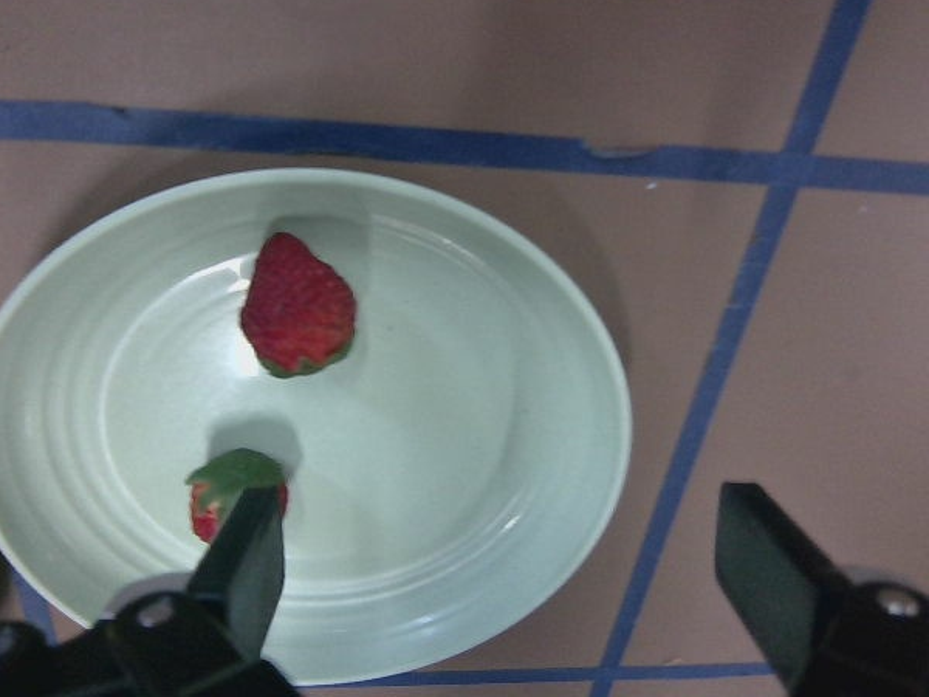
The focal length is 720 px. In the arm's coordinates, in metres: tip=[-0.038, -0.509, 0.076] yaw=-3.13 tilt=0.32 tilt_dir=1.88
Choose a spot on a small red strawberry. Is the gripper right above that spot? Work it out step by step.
Small red strawberry: at (298, 313)
Spot straight below the gripper: (464, 335)
Offset right in the image ≈ -0.046 m
Offset up in the image ≈ 0.023 m
Image right, in the arm's axes = (cos(yaw), sin(yaw)) = (cos(-3.13), sin(-3.13)) = (-1.000, -0.012)
Image up, in the arm's axes = (-sin(yaw), cos(yaw)) = (0.012, -1.000)
Move = offset right × image right + offset up × image up = -0.046 × (-1.000, -0.012) + 0.023 × (0.012, -1.000) = (0.046, -0.022) m
New position = tip + move = (-0.038, -0.509) + (0.046, -0.022) = (0.008, -0.531) m
Distance to move = √(0.046² + (-0.022)²) = 0.051 m
Lined up (within 0.02 m)? 0.051 ≥ 0.02, so no
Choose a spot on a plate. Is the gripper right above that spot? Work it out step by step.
Plate: at (455, 456)
Spot straight below the gripper: (464, 335)
Offset right in the image ≈ -0.004 m
Offset up in the image ≈ -0.049 m
Image right, in the arm's axes = (cos(yaw), sin(yaw)) = (cos(-3.13), sin(-3.13)) = (-1.000, -0.012)
Image up, in the arm's axes = (-sin(yaw), cos(yaw)) = (0.012, -1.000)
Move = offset right × image right + offset up × image up = -0.004 × (-1.000, -0.012) + (-0.049) × (0.012, -1.000) = (0.003, 0.049) m
New position = tip + move = (-0.038, -0.509) + (0.003, 0.049) = (-0.035, -0.460) m
Distance to move = √(0.003² + 0.049²) = 0.049 m
Lined up (within 0.02 m)? 0.049 ≥ 0.02, so no
